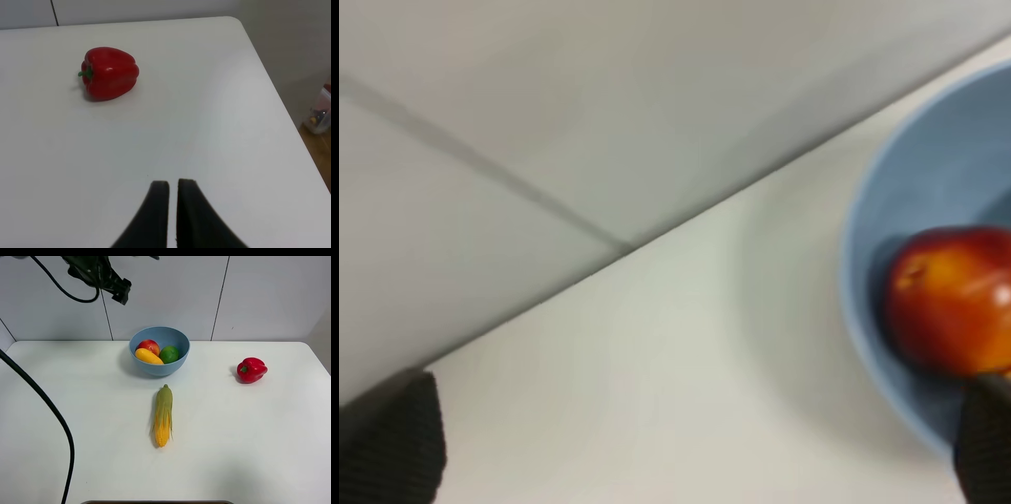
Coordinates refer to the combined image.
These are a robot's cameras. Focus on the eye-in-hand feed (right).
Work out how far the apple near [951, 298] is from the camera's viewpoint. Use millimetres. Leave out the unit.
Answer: 244
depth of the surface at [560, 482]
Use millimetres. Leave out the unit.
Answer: 320
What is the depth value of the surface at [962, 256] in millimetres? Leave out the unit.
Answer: 247
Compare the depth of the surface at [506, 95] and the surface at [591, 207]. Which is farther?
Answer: surface at [591, 207]
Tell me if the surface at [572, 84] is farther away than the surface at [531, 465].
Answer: No
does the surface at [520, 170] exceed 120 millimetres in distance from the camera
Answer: Yes
